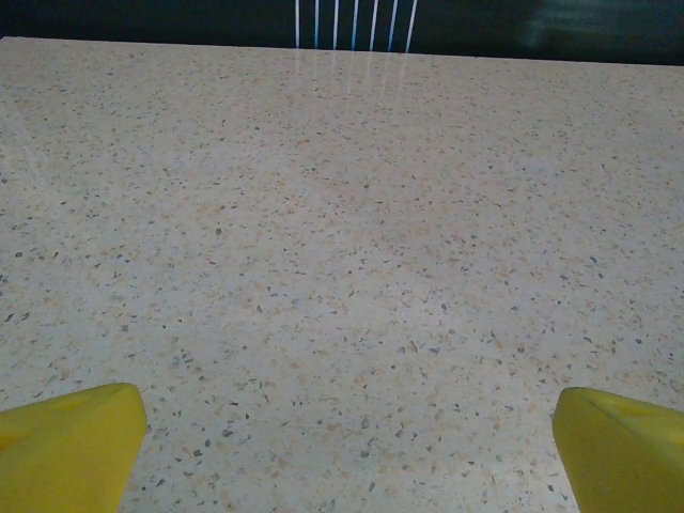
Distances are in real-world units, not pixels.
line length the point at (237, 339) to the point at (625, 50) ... 499 millimeters
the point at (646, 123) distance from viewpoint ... 347 millimeters
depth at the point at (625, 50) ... 437 millimeters
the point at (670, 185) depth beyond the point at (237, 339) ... 101 millimeters
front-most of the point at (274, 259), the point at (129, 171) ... The point at (274, 259)
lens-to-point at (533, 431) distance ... 168 millimeters
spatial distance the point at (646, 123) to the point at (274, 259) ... 338 millimeters
